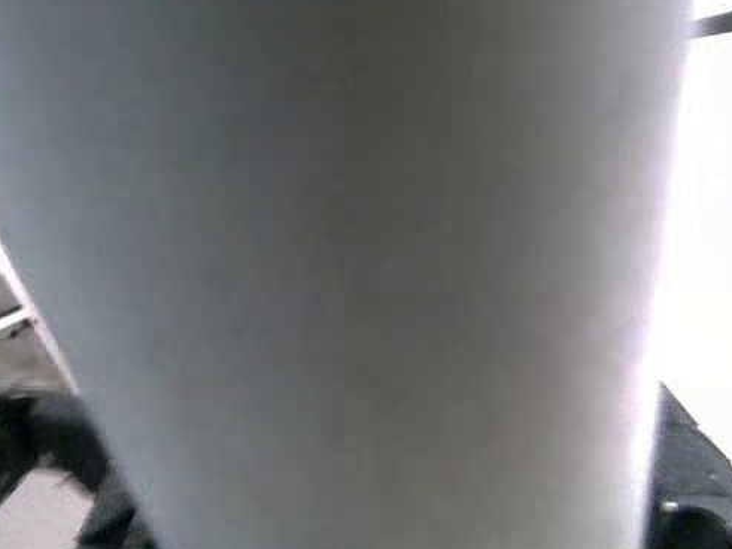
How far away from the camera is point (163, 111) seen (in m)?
0.028

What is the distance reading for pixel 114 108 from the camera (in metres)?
0.028

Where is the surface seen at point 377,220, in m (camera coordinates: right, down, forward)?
(0.001, -0.003, 0.032)

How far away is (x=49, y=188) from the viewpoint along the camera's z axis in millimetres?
33

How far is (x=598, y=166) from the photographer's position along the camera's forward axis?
0.035 m

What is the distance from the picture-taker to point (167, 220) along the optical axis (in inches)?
1.24

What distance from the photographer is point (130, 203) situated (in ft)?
0.104

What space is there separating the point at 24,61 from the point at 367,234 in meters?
0.019

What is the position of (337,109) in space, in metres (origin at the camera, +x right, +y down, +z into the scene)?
(-0.001, -0.008, 0.029)

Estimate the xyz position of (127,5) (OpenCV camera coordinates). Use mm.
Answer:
(-11, -12, 26)

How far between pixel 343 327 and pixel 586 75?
0.019 metres

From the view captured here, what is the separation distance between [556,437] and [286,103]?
29mm

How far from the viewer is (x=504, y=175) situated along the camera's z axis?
0.033 metres

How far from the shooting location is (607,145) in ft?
0.112

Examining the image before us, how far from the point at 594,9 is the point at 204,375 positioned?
30 mm

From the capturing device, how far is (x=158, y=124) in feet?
0.094
